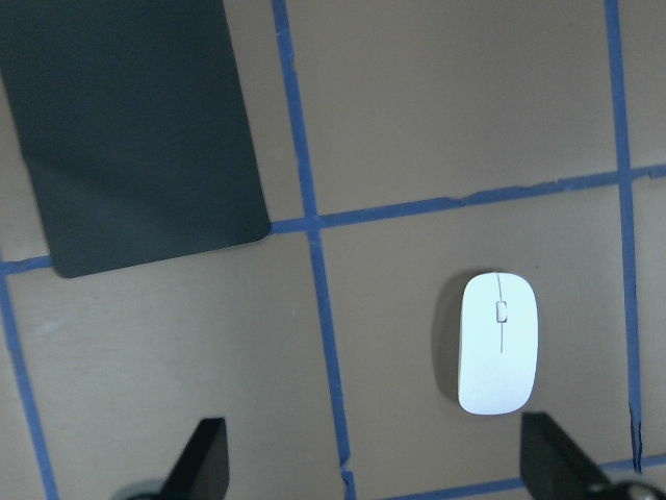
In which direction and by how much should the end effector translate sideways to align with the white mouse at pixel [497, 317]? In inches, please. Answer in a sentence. With respect to the gripper tips, the lateral displacement of the white mouse at pixel [497, 317] is 4.2 inches right.
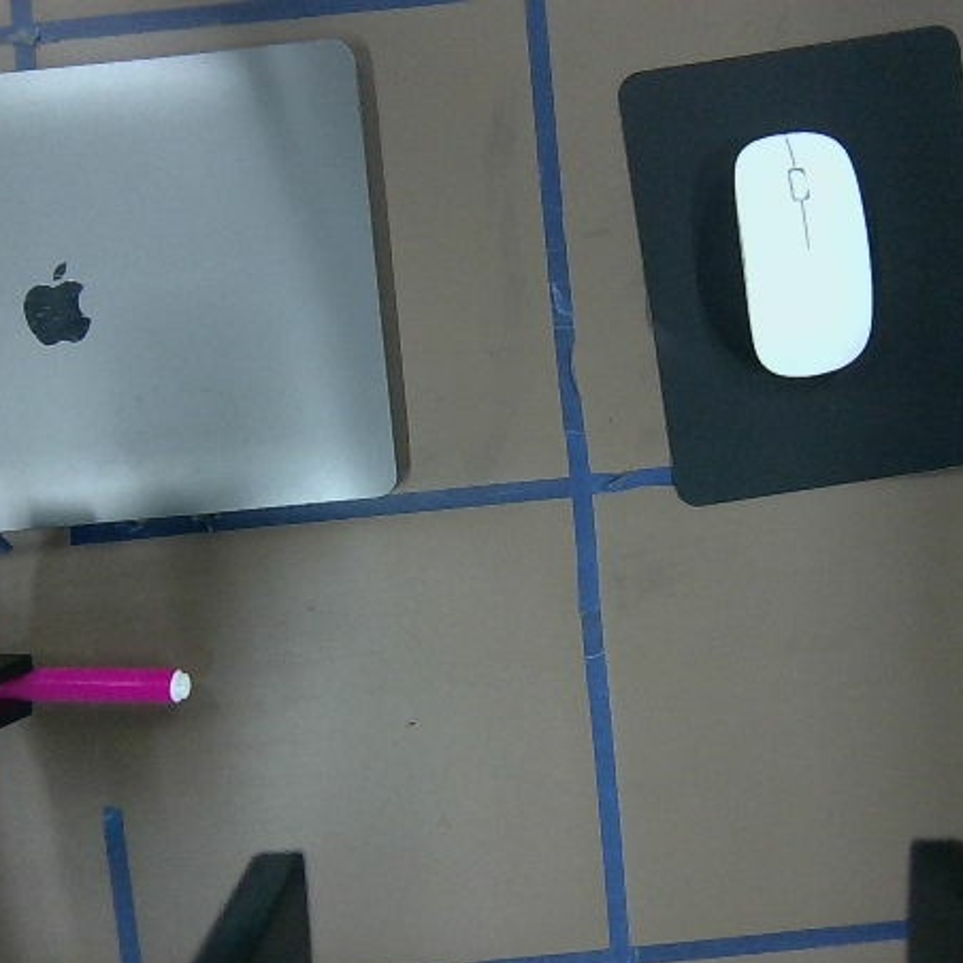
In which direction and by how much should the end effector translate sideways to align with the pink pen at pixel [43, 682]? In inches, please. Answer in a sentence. With respect to the gripper tips, the lateral displacement of the pink pen at pixel [43, 682] is 9.4 inches left.
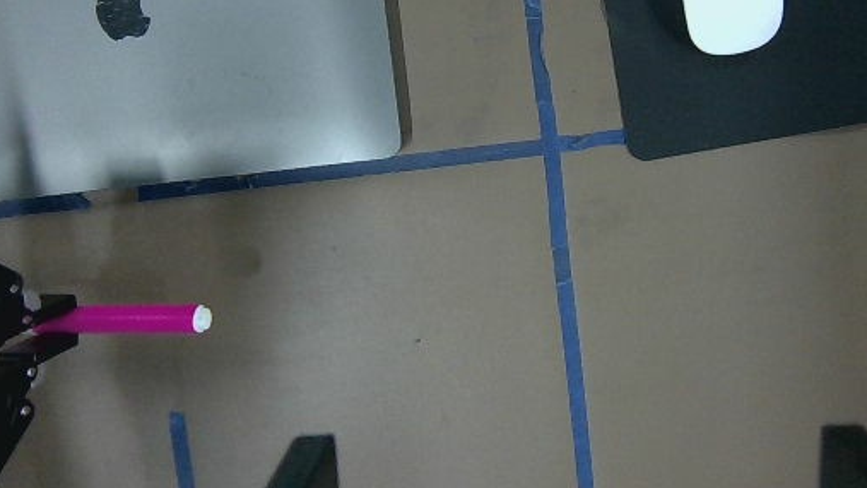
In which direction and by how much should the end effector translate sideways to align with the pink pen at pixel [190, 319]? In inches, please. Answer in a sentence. With respect to the gripper tips, the lateral displacement of the pink pen at pixel [190, 319] is 7.3 inches left.
